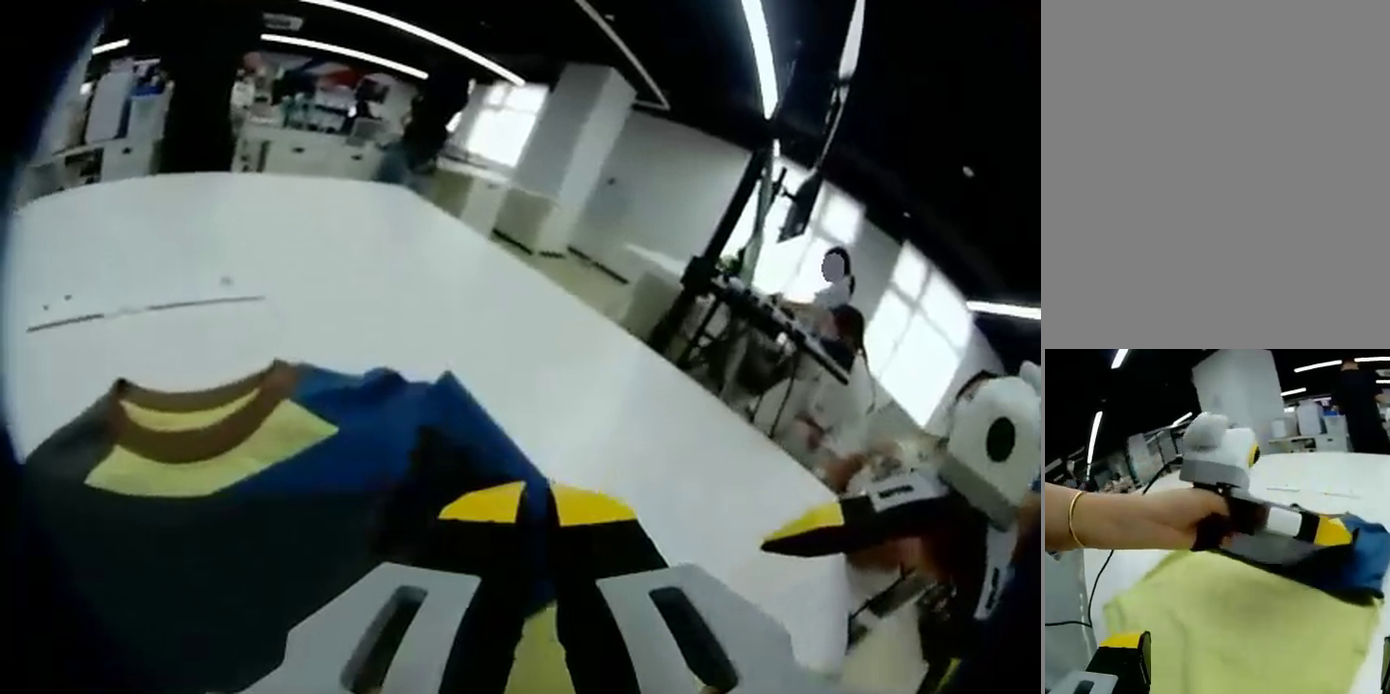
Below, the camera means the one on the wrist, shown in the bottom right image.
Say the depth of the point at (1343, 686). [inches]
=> approx. 4.0 inches
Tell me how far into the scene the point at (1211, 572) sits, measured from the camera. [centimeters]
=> approx. 31.4 centimeters
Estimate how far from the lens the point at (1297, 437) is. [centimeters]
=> approx. 234.3 centimeters
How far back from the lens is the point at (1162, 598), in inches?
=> approx. 11.5 inches
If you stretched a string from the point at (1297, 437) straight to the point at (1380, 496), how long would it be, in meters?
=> approx. 2.339 meters
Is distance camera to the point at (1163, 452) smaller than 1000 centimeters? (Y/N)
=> Y
